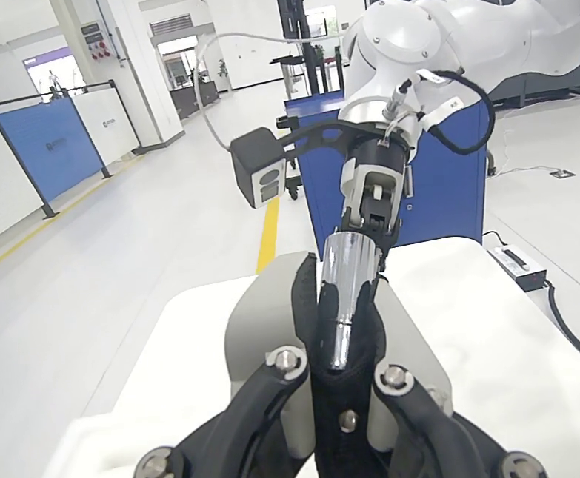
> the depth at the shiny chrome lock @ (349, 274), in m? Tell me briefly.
About 0.11 metres.
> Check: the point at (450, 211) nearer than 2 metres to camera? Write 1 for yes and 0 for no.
1
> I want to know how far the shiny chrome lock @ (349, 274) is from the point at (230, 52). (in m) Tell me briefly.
Roughly 7.73 metres.
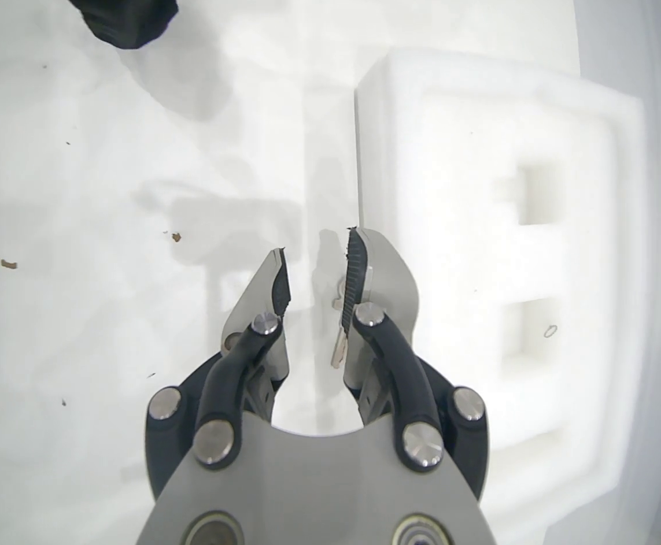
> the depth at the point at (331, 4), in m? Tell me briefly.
About 0.15 metres.
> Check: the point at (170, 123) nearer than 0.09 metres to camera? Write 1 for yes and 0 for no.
0
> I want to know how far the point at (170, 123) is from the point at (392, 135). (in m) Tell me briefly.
Roughly 0.12 metres.
